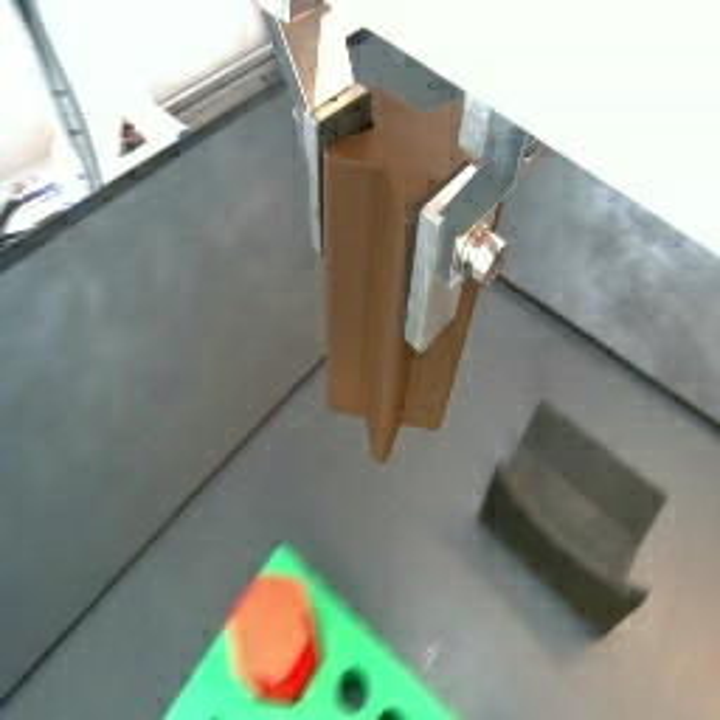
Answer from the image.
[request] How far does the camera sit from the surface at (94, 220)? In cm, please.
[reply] 37.7cm from the camera.
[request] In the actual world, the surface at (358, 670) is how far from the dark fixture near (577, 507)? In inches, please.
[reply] Approximately 9.2in.
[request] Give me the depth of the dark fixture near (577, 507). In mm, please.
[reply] I'd say 404mm.
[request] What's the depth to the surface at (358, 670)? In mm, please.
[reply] Its depth is about 307mm.
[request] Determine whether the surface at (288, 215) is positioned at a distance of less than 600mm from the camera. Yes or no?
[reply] Yes
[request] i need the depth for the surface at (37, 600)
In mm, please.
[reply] Approximately 354mm.
